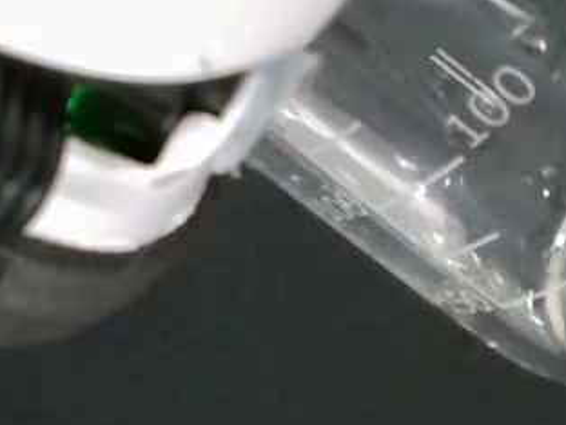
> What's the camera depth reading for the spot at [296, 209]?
That's 10.3 in.
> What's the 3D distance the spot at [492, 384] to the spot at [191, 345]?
Estimated: 2.9 in.
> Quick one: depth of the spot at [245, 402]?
It's 9.8 in away.
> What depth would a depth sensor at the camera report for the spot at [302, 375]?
About 10.0 in from the camera.
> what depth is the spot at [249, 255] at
Roughly 10.1 in from the viewpoint.
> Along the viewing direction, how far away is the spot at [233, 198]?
Depth: 10.2 in.
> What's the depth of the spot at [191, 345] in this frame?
9.8 in.
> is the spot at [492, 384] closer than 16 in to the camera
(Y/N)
Y
